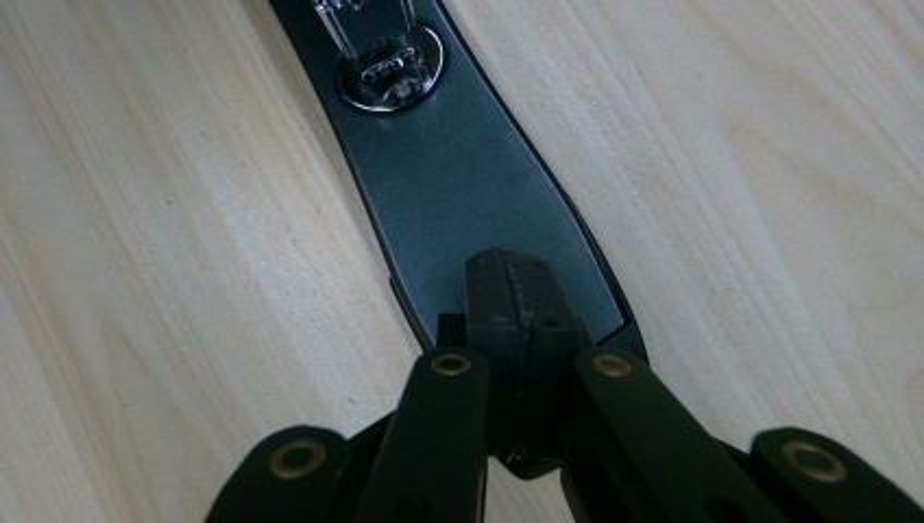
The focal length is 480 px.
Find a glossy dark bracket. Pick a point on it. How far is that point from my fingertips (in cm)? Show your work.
Where the fingertips would meet: at (498, 288), depth ≈ 11.2 cm
Glossy dark bracket: at (463, 195), depth ≈ 11.5 cm
Ahead = object depth - fingertip depth = 11.5 - 11.2 = 0.3 cm
Right of the fingertips ≈ -0.8 cm
Down from the fingertips ≈ -2.3 cm
Distance = sqrt(ahead^2 + right^2 + down^2) = sqrt(0.3^2 + (-0.8)^2 + (-2.3)^2) = 2.5 cm
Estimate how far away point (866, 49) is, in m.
0.129
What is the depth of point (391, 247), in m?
0.116
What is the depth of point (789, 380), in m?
0.122
